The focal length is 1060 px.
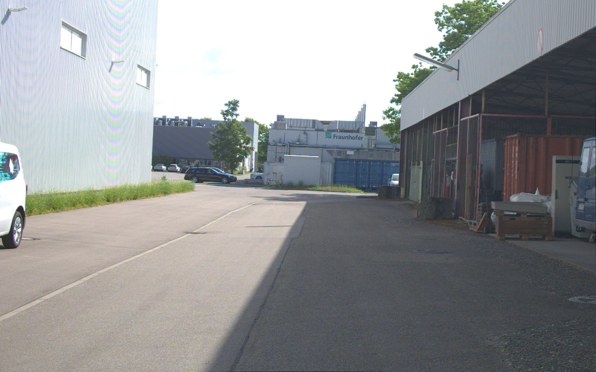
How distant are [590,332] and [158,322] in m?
4.23

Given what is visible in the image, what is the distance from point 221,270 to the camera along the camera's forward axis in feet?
52.2

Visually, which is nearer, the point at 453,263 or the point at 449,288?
the point at 449,288

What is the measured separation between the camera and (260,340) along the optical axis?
9648 millimetres

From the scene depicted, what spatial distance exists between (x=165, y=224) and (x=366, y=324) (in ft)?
57.5

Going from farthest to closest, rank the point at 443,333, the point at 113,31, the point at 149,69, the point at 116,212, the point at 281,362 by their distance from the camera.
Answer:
the point at 149,69 > the point at 113,31 > the point at 116,212 > the point at 443,333 > the point at 281,362

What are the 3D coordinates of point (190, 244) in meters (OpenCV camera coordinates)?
(-2.15, 1.26, 21.63)

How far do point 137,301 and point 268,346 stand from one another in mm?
3533

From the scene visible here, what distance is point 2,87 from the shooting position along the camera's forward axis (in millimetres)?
31849

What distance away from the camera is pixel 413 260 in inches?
724

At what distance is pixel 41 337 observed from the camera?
9.77 metres

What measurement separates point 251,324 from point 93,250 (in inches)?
352

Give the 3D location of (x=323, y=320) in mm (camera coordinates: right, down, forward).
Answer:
(281, 1404, 10901)

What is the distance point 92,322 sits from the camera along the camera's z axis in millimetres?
10699

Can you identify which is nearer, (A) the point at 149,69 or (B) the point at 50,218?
(B) the point at 50,218

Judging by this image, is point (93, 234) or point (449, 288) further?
point (93, 234)

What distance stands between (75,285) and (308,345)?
5.18 m

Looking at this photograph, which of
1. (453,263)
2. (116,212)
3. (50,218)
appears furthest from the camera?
(116,212)

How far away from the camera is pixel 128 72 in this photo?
50753 mm

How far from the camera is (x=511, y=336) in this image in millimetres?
10084

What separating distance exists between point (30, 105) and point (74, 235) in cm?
1395

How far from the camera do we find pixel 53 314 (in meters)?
11.2

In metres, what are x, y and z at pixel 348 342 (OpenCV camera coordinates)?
(0.47, 1.43, 9.53)
